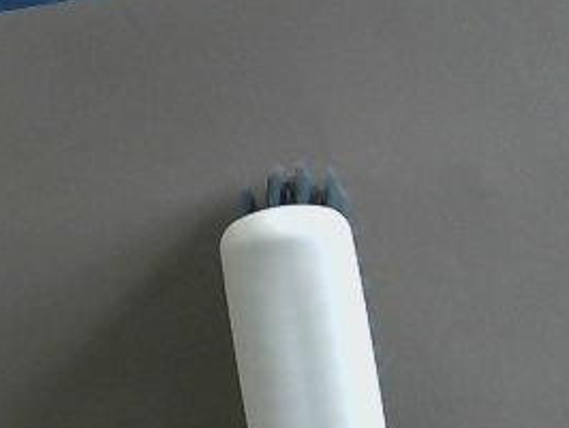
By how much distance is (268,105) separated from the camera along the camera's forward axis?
335 mm

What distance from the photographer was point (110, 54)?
337 millimetres

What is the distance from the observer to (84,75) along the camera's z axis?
1.112 ft

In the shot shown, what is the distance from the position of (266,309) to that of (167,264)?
72mm

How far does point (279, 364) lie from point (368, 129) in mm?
91

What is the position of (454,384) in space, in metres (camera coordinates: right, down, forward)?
(0.058, 0.058, 0.345)

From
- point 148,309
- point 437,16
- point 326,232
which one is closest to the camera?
point 326,232

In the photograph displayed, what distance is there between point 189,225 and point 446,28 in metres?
0.11

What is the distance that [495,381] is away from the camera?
34.3 cm

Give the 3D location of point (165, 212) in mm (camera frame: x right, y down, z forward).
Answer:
(-41, 0, 344)

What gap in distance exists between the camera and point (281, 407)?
287 mm

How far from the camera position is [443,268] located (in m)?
0.34

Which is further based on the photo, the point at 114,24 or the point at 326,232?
the point at 114,24

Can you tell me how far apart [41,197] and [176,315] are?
0.06m

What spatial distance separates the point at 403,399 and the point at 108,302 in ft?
0.35

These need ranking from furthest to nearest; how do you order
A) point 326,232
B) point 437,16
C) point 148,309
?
point 148,309
point 437,16
point 326,232

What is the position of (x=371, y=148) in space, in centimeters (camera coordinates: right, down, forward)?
(2.9, -2.2, 33.5)

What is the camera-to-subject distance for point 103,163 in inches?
13.50

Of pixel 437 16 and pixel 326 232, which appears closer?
pixel 326 232

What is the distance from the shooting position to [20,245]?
0.35 meters

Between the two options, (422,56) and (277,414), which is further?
(422,56)

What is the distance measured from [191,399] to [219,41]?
0.412ft

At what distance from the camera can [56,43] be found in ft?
1.11
